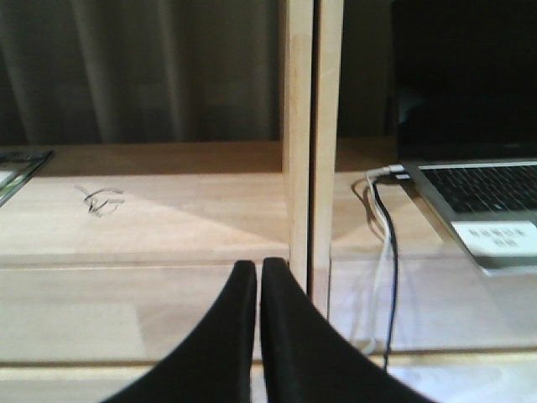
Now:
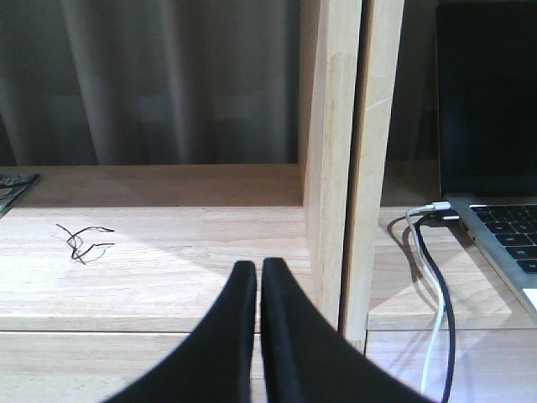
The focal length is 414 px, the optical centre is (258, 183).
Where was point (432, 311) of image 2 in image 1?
[381, 242]
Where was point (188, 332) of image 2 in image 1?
[188, 263]
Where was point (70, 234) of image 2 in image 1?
[86, 195]
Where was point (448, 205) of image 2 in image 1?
[401, 167]
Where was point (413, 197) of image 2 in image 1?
[375, 164]
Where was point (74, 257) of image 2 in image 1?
[91, 211]
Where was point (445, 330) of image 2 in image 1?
[390, 256]
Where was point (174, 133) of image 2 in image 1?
[171, 116]
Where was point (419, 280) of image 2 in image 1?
[372, 221]
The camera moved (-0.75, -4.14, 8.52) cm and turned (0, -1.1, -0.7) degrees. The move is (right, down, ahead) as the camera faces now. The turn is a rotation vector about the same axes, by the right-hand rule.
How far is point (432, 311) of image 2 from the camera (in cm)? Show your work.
In image 1: (381, 242)
Lens distortion: small
With the camera's turn undone = (381, 242) rotated by (0, 1.1, 0.7) degrees = (389, 244)
Disparity in y = 244 - 311 = -67 px
Pixels from centre = 244 - 183 = 61 px
Depth = (focal length × move down - pixels from centre × move ahead) / disparity = (414 × (-4.14) - 61 × 8.52) / (-67) = (-1713.96 - 519.72) / (-67) = -2233.68 / (-67) = 33.3 cm
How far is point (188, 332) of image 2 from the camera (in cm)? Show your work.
In image 1: (188, 263)
Lens distortion: small
With the camera's turn undone = (188, 263) rotated by (0, 1.1, 0.7) degrees = (195, 262)
Disparity in y = 262 - 332 = -70 px
Pixels from centre = 262 - 183 = 79 px
Depth = (focal length × move down - pixels from centre × move ahead) / disparity = (414 × (-4.14) - 79 × 8.52) / (-70) = (-1713.96 - 673.08) / (-70) = -2387.04 / (-70) = 34.1 cm
